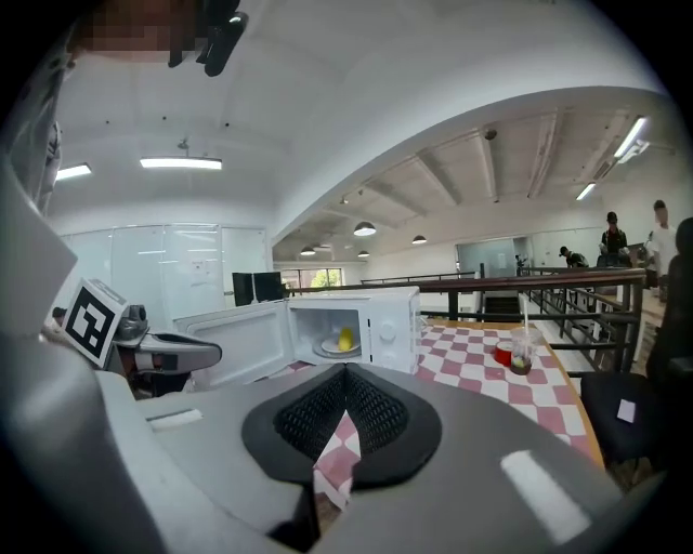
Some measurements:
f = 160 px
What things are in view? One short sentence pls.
An open microwave, a plate with a yellow item, a checkered tablecloth, a clear cup with a straw, a red object, monitors, railings, lamps and a few people.

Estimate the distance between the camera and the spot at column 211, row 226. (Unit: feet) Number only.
8.4

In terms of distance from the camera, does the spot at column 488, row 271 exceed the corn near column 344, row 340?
yes

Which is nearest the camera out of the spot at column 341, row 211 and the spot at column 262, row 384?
spot at column 262, row 384

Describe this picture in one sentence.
A wide-angle gripper view of an open white microwave with a yellow item on a plate inside, on a table with a red and white checkered cloth in a large white room.

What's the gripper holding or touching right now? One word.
Nothing

